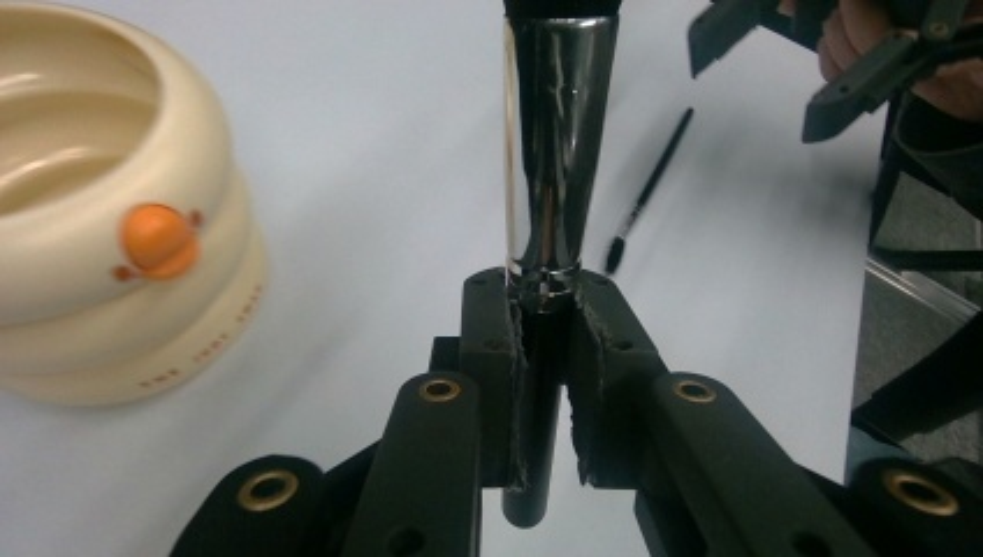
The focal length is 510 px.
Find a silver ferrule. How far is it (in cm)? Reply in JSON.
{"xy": [557, 49], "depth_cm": 6.8}
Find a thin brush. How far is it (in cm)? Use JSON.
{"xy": [615, 251], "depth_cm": 27.1}
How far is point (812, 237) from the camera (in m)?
0.323
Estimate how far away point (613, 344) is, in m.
0.081
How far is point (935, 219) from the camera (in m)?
1.469
